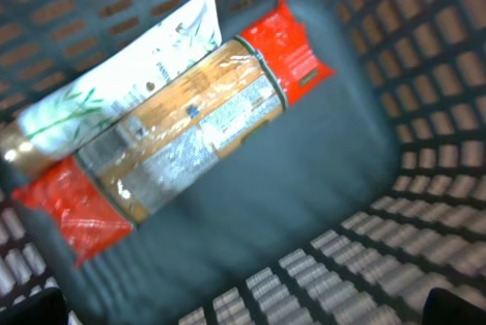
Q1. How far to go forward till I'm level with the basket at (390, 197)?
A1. 22.3 cm

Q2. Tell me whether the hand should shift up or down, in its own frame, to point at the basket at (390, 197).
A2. Down

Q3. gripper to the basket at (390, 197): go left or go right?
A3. Right

